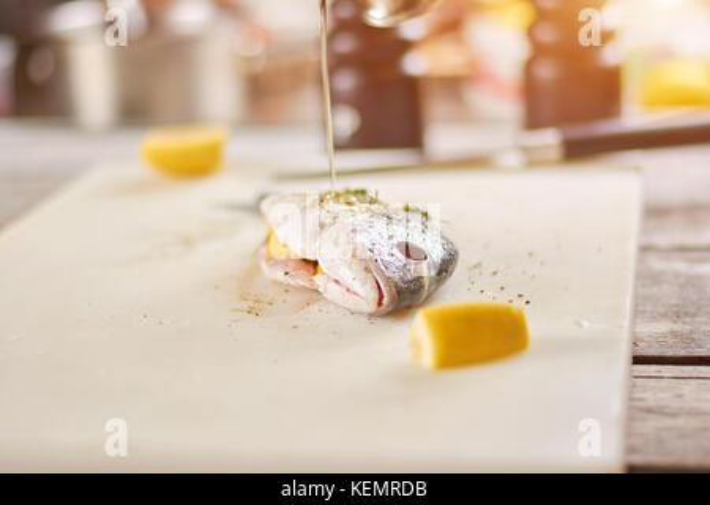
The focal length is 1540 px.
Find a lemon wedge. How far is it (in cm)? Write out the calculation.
Position in the image: (467, 333)
Edge pixels: (411, 341), (526, 327)
Apparent size = √((526 − 411)² + (341 − 327)²) = 116 px
Actual size ≈ 6.0 cm
Distance = focal length × actual size / apparent size = 1540 × 6.0 / 116 = 79.7 cm
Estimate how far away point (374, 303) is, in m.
0.86
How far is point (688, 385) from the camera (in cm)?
79.3
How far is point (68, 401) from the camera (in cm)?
79.4
